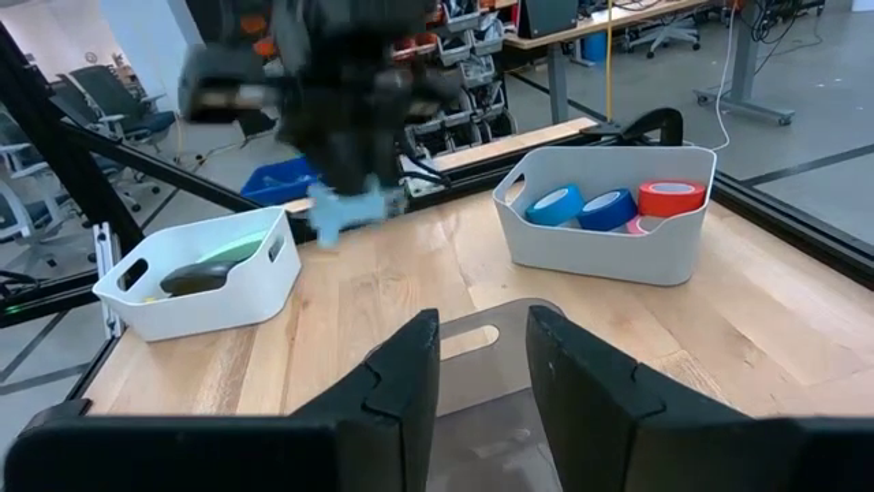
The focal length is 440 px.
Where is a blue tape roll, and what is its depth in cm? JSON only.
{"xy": [611, 209], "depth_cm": 45.9}
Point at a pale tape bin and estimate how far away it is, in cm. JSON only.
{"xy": [650, 258], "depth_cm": 38.9}
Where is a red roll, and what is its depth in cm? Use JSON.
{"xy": [669, 198], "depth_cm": 42.8}
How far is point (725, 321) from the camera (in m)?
0.35
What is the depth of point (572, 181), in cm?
52.1
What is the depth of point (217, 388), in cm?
42.2
